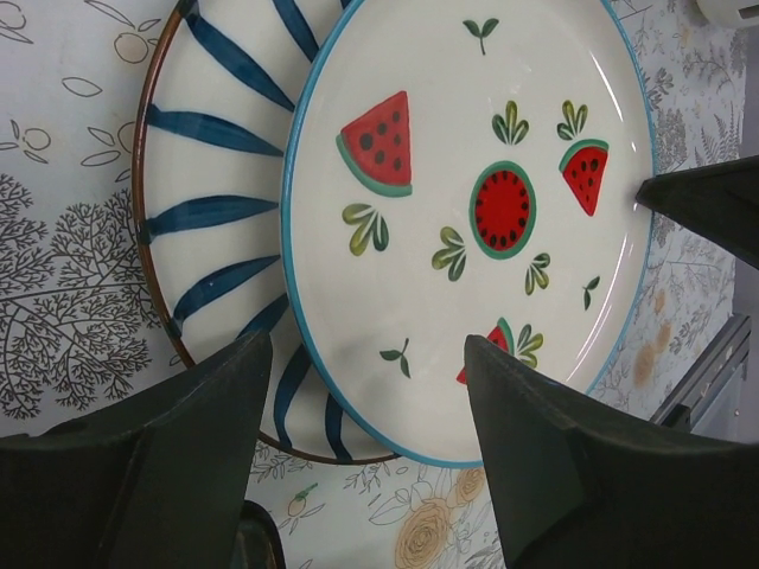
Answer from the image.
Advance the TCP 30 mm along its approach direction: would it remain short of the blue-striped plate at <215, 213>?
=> No.
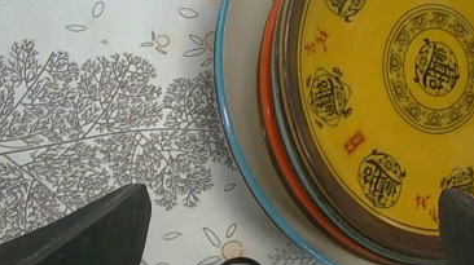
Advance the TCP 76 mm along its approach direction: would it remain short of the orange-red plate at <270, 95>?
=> No.
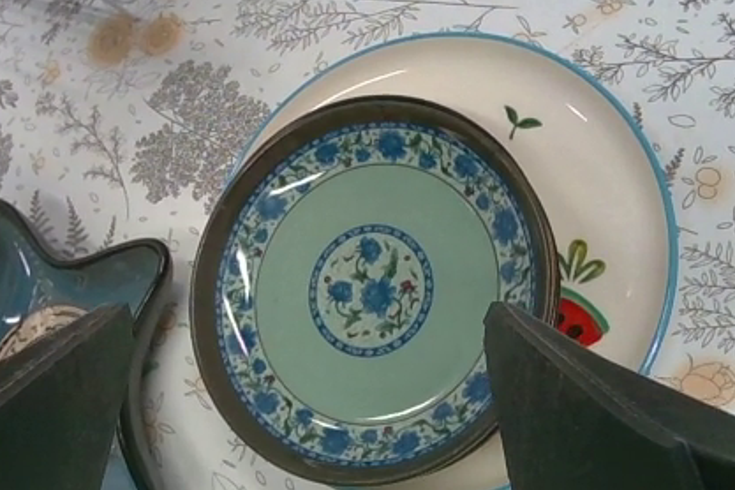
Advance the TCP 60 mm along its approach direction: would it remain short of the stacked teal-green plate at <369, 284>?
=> Yes.
